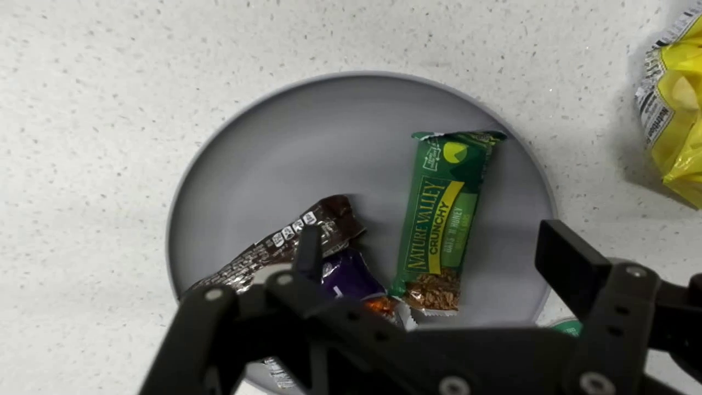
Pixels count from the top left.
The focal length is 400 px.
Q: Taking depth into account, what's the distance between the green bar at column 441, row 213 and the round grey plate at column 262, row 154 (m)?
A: Approx. 0.117 m.
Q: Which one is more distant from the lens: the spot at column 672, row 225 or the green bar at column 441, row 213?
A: The spot at column 672, row 225.
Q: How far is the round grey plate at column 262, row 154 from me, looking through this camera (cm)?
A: Approx. 25.3 cm.
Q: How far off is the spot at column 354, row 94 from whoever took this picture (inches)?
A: Approx. 9.5 in.
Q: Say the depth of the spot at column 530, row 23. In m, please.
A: Approx. 0.231 m.
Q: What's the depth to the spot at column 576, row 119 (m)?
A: Approx. 0.252 m.
